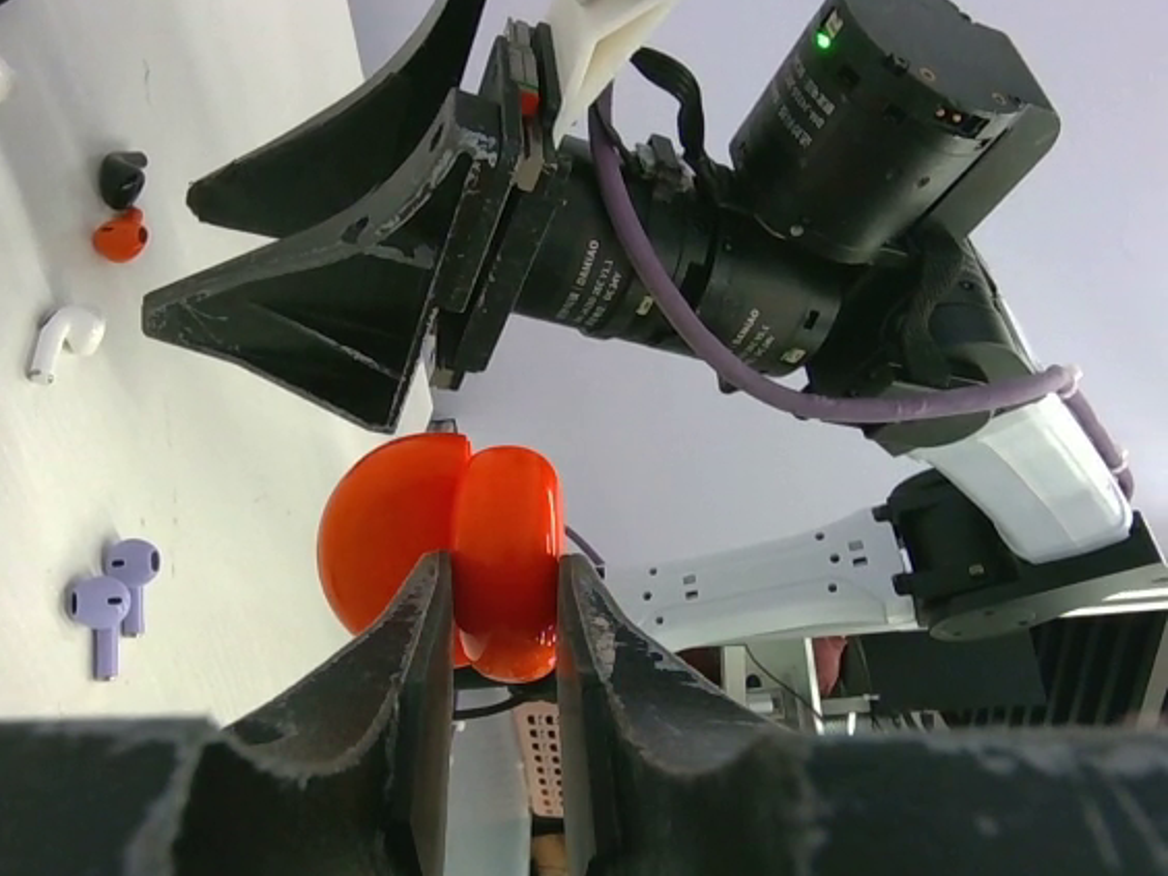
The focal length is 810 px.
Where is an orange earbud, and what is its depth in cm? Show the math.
Pixel: (121, 239)
Edge pixels: (100, 252), (144, 225)
Size in pixels = sqrt((144 - 100)**2 + (252 - 225)**2) = 52 px
Actual size ~ 1.7 cm
Depth = focal length * actual size / size in pixels = 810 * 1.7 / 52 = 26.5 cm
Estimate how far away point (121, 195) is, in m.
0.273
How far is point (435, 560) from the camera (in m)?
0.136
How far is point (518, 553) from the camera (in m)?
0.139
